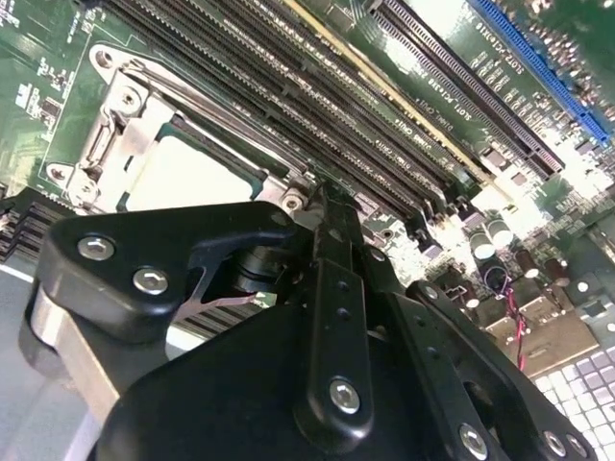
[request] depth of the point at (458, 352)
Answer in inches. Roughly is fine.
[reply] 4
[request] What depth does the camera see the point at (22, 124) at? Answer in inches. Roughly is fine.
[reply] 6
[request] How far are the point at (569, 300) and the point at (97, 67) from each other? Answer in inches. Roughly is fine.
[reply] 8
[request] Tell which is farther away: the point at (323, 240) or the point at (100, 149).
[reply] point at (100, 149)
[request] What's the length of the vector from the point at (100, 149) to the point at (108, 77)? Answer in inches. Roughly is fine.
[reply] 1
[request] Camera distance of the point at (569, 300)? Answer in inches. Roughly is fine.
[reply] 7
